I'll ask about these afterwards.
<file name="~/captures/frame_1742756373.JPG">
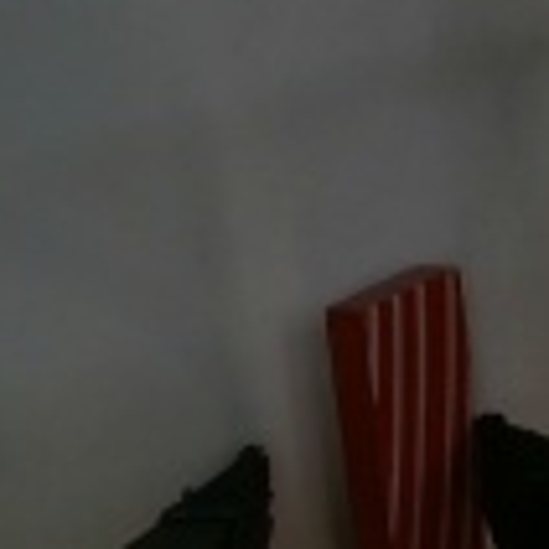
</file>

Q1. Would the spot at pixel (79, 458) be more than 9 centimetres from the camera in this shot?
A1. yes

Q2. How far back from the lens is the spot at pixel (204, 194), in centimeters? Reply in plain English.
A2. The distance between the camera and the spot at pixel (204, 194) comes out to 14.8 centimetres.

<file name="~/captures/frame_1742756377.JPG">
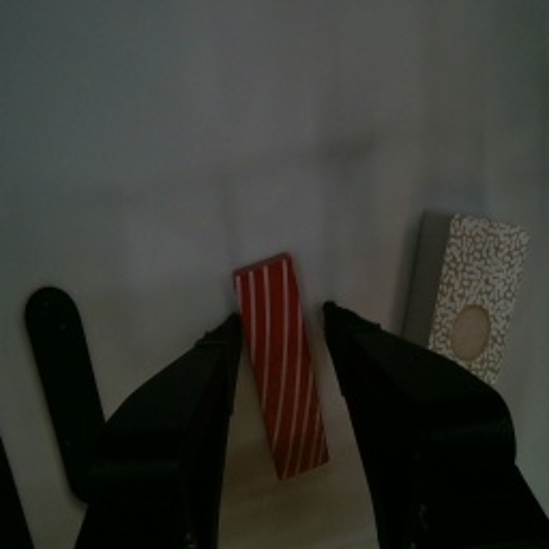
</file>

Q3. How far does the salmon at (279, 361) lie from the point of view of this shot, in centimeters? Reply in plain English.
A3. The depth of the salmon at (279, 361) is 13.9 centimetres.

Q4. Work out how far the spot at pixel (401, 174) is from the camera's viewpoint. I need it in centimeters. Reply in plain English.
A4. The depth of the spot at pixel (401, 174) is 13.9 centimetres.

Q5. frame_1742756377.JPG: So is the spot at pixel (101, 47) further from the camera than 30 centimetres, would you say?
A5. no

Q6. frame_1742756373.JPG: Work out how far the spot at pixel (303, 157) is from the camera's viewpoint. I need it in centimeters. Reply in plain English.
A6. Measured from the camera, the spot at pixel (303, 157) is 14.8 centimetres away.

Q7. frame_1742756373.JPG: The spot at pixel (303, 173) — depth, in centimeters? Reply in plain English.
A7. The spot at pixel (303, 173) has a depth from the camera of 14.8 centimetres.

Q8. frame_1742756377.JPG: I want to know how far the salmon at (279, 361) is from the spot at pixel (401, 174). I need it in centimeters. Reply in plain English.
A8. The distance of the salmon at (279, 361) from the spot at pixel (401, 174) is about 7.7 centimetres.

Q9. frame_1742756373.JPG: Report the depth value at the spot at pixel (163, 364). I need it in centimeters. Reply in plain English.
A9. Along the camera's viewing axis, the spot at pixel (163, 364) is 14.9 centimetres out.

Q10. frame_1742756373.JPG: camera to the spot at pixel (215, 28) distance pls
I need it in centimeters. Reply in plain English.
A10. Along the camera's viewing axis, the spot at pixel (215, 28) is 14.5 centimetres out.

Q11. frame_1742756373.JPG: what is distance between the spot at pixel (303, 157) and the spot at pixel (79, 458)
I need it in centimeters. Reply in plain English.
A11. The distance separating the spot at pixel (303, 157) and the spot at pixel (79, 458) is roughly 5.7 centimetres.

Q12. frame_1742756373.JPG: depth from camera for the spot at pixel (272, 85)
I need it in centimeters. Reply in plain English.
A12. By my estimate, the spot at pixel (272, 85) is 14.6 centimetres from the camera.

